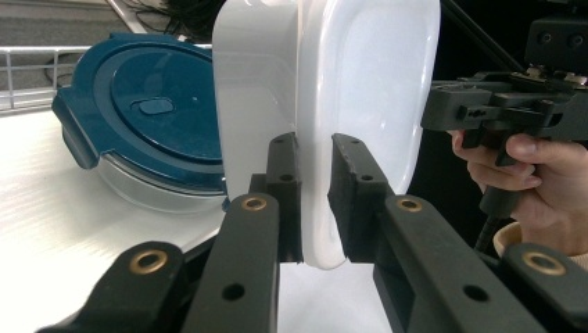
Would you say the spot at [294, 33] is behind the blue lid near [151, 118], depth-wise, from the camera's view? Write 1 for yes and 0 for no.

0

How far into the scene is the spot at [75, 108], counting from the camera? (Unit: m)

Maybe 0.168 meters.

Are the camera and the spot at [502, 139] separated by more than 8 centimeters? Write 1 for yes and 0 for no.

1

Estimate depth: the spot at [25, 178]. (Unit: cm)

It's roughly 19.6 centimeters from the lens.

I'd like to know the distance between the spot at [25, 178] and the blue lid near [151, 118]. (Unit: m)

Estimated: 0.094 meters.

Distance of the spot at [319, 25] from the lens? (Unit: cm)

It's about 10.1 centimeters away.

